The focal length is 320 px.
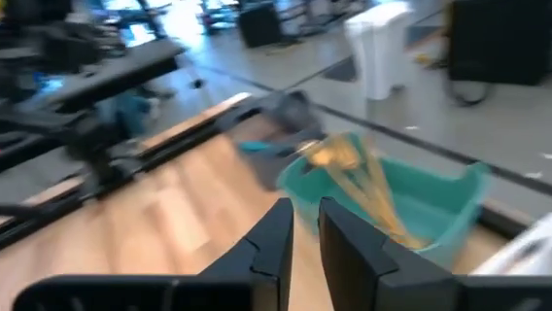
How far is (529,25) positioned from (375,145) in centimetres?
107.8

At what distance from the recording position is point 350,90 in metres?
2.647

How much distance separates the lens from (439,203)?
0.368m

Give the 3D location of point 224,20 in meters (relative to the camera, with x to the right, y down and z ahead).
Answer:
(-0.817, -2.160, 5.048)

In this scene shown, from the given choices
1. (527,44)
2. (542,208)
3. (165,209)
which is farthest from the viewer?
(527,44)

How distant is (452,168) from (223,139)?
52.10 inches

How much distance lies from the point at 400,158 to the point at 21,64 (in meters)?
1.685

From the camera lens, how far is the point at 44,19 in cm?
44.8

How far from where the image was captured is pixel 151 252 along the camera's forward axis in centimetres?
47.1

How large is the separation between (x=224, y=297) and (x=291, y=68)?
369.3 centimetres

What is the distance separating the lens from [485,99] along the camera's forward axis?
1.933 metres

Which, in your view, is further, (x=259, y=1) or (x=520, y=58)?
(x=259, y=1)

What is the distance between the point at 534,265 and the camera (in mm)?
259

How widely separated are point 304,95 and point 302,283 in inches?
17.92

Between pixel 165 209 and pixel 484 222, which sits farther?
pixel 165 209

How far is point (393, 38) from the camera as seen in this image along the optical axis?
2174 mm

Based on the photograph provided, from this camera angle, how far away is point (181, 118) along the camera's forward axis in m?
3.289

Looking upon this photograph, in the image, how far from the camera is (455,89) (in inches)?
82.72

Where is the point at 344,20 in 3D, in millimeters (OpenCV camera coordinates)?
(988, -1939, 4513)

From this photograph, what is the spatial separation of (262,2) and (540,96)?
3556 mm

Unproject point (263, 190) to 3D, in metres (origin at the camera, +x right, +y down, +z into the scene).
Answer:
(-0.020, 0.058, 0.517)

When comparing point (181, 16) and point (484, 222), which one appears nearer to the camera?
point (484, 222)

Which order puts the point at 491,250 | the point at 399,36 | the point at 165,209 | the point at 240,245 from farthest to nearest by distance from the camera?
the point at 399,36, the point at 165,209, the point at 491,250, the point at 240,245
